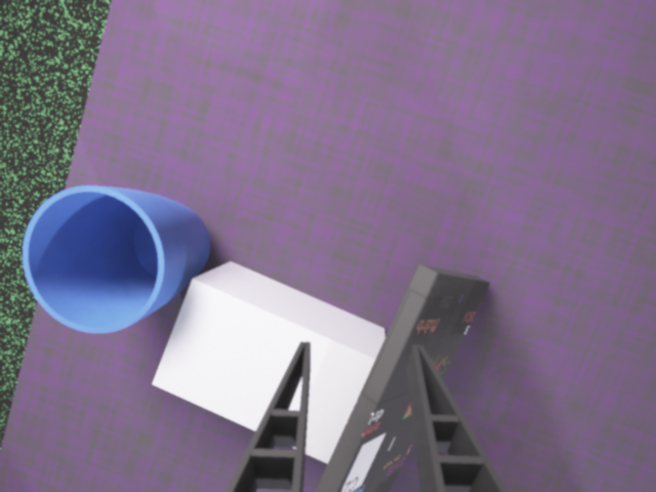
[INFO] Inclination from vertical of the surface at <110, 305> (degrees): 4
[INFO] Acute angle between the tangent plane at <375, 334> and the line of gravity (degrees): 0
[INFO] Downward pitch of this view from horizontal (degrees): 82
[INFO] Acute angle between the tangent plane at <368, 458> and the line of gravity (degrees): 31
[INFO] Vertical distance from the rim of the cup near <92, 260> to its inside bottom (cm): 7.2
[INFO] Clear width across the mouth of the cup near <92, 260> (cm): 5.7
